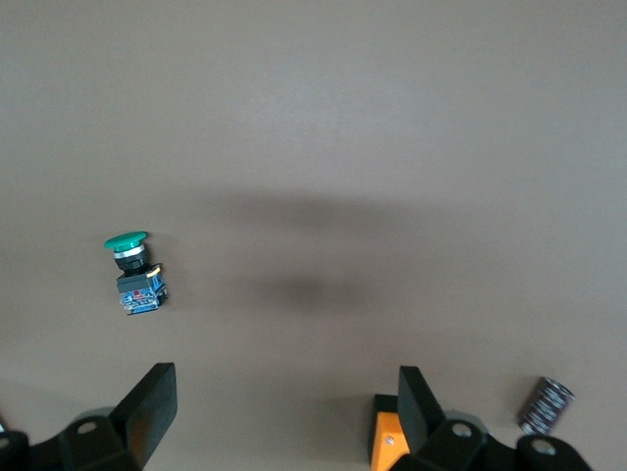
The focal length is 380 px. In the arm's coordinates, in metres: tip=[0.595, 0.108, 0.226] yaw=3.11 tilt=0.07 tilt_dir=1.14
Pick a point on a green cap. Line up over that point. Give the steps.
Green cap: at (127, 240)
Spot straight below the gripper: (308, 256)
Offset right in the image ≈ -0.170 m
Offset up in the image ≈ 0.024 m
Image right, in the arm's axes = (cos(yaw), sin(yaw)) = (cos(3.11), sin(3.11)) = (-1.000, 0.032)
Image up, in the arm's axes = (-sin(yaw), cos(yaw)) = (-0.032, -1.000)
Move = offset right · image right + offset up · image up = -0.170 · (-1.000, 0.032) + 0.024 · (-0.032, -1.000) = (0.169, -0.029) m
New position = tip + move = (0.595, 0.108) + (0.169, -0.029) = (0.764, 0.079) m
Length of the move = √(0.169² + (-0.029)²) = 0.171 m
Already lined up (within 0.02 m)? 0.171 ≥ 0.02, so no
